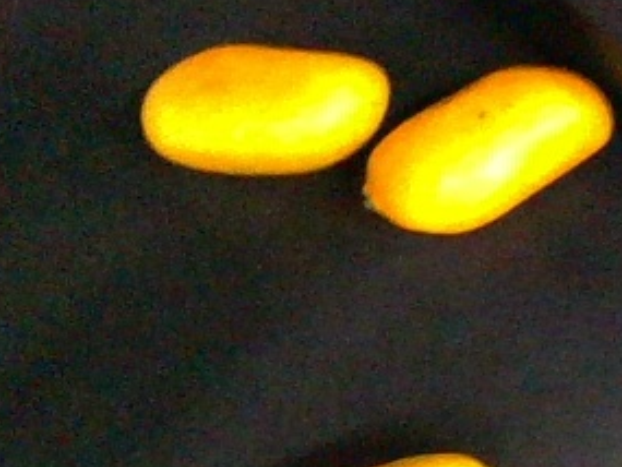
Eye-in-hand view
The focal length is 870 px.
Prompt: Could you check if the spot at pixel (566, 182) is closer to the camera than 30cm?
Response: no

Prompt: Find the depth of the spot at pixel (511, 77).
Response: 39.1cm

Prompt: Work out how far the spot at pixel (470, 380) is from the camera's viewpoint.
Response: 39.2cm

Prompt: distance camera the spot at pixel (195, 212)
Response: 45.5cm

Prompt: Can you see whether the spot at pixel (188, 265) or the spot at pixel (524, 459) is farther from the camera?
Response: the spot at pixel (188, 265)

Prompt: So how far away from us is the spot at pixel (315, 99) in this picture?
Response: 40.5cm

